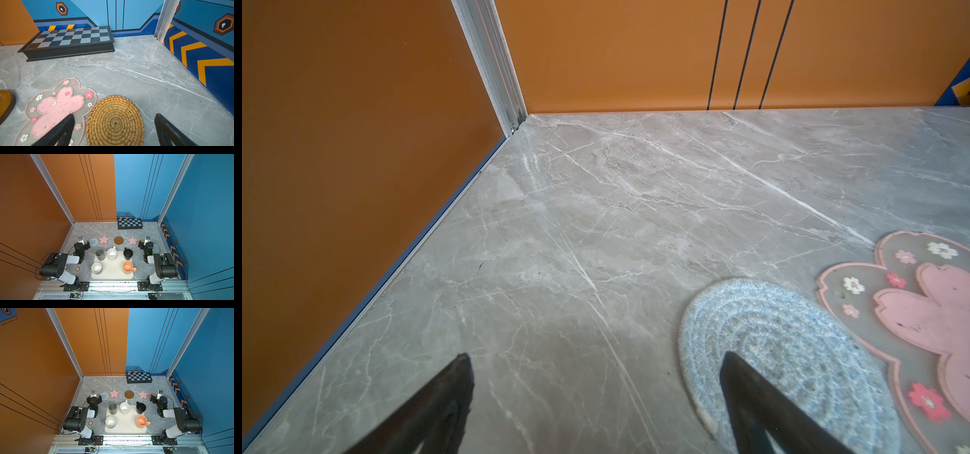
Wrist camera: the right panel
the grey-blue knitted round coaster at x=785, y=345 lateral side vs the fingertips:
right
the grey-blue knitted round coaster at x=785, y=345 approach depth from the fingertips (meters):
0.05
